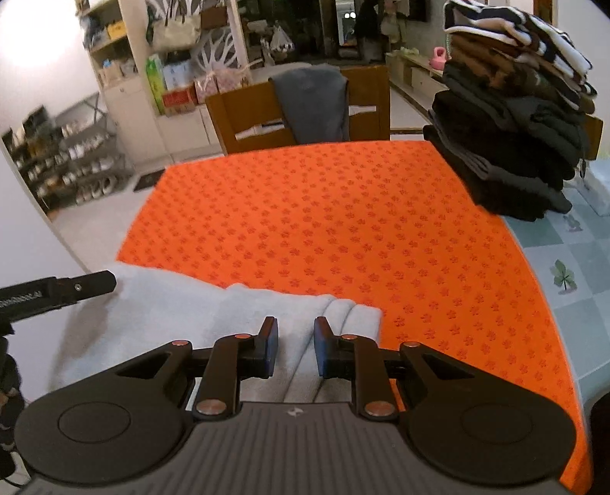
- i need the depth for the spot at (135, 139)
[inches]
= 80
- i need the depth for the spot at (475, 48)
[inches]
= 11
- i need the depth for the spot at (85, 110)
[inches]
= 67
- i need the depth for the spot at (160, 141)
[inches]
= 83
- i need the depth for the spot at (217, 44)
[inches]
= 71
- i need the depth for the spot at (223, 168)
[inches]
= 20
